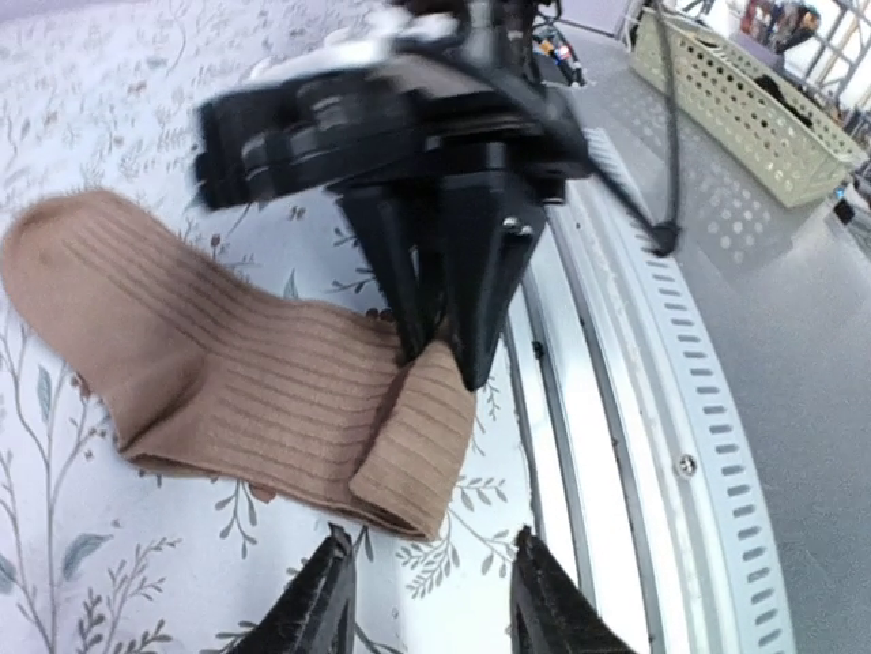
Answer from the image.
Taken left-right from the claw, the sock is located 81 mm to the left.
Measured along the approach axis, the fingertips are short of the sock by 77 mm.
